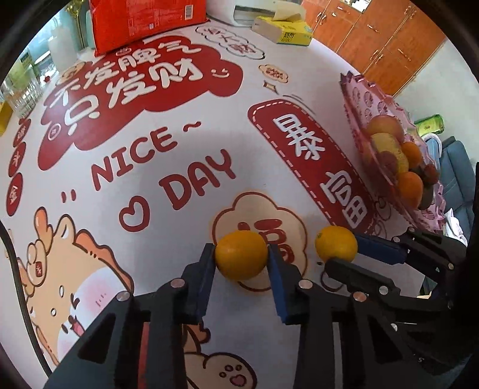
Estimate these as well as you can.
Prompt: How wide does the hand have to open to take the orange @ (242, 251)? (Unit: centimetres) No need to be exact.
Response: about 3 centimetres

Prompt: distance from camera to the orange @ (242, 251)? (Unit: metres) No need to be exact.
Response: about 0.11 metres

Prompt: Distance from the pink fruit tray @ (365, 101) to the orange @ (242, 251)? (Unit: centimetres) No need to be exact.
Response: about 32 centimetres

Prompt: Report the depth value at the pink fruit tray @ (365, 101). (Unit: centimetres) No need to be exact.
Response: about 22 centimetres

